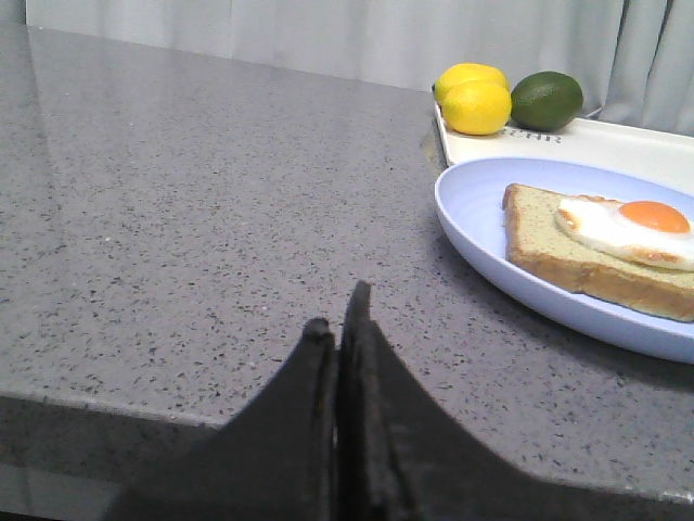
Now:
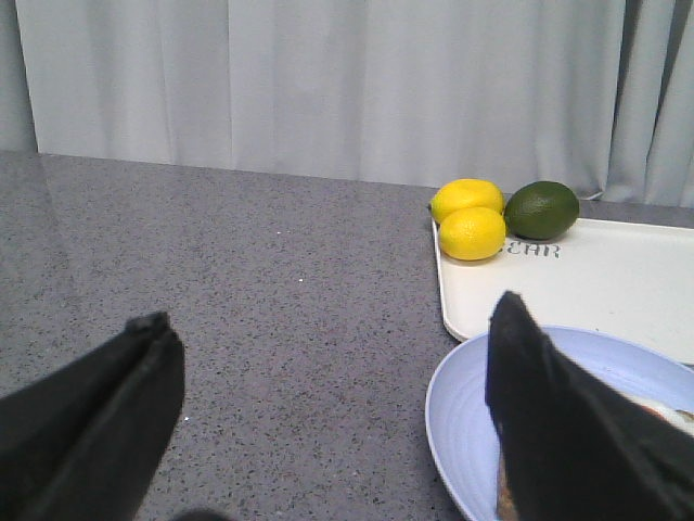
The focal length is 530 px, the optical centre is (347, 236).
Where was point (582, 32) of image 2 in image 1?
out of view
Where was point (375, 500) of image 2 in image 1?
[379, 263]
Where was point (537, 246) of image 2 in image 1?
[539, 135]
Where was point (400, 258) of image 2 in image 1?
[402, 129]
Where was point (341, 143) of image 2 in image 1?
[343, 38]
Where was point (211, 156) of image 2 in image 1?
[208, 43]
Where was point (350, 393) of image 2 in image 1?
[352, 199]
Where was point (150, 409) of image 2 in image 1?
on the gripper
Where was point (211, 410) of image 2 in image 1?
[207, 194]
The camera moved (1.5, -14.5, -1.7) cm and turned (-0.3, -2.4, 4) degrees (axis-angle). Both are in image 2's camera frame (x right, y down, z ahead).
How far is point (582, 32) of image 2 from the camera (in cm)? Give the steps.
In image 1: out of view, so can't triangulate
Estimated depth ≈ 65.3 cm
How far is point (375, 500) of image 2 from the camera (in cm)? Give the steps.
In image 1: (379, 263)
Lens distortion: small
Without the rotation = (379, 263) rotated by (0.3, 2.4, -4) degrees = (403, 257)
Shift in y = 257 - 500 = -243 px
Pixels from centre = 257 - 236 = 21 px
Depth = (focal length * move down - pixels from centre * move ahead) / shift = (530 * (-14.5) - 21 * (-1.7)) / (-243) = (-7685 - (-35.7)) / (-243) = -7649.3 / (-243) = 31.5 cm
